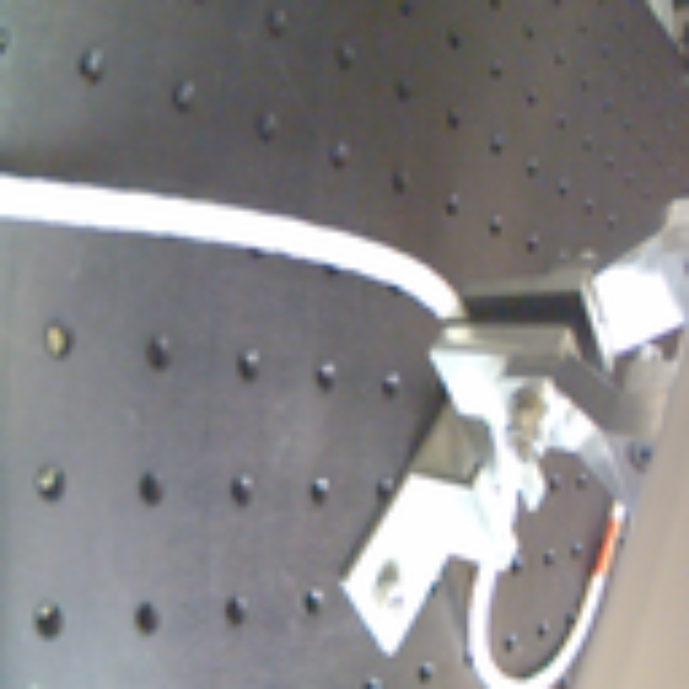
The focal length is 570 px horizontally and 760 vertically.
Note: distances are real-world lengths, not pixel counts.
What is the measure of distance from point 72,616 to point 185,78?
0.333ft

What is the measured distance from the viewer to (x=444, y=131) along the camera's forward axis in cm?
19.0

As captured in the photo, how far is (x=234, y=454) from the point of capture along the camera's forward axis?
14.0cm

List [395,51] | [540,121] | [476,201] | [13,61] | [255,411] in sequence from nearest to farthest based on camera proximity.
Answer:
1. [13,61]
2. [255,411]
3. [395,51]
4. [476,201]
5. [540,121]

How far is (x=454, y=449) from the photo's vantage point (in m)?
0.183

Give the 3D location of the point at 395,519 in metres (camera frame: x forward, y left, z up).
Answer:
(0.168, -0.017, -0.040)

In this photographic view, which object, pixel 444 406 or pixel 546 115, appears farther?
pixel 546 115

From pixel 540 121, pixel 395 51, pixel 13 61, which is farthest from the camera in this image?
pixel 540 121

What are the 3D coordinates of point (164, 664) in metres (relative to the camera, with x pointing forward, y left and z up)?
(0.127, 0.043, -0.059)

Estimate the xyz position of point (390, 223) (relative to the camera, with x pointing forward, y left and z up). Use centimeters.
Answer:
(17.3, -1.6, 2.8)

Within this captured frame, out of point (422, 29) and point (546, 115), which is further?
point (546, 115)

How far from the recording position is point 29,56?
0.110 m

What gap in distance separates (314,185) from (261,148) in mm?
18

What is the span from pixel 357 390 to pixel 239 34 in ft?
0.271

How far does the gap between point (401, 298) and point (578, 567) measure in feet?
0.472

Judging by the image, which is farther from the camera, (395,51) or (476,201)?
(476,201)

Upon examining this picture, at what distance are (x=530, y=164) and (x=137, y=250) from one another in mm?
164

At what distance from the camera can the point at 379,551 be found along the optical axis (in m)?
0.165

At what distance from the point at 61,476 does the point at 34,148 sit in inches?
2.18

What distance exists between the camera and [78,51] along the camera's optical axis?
117 mm

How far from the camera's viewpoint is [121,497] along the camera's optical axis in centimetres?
12.2

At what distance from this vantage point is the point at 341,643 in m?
0.159

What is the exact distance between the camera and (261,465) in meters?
0.145
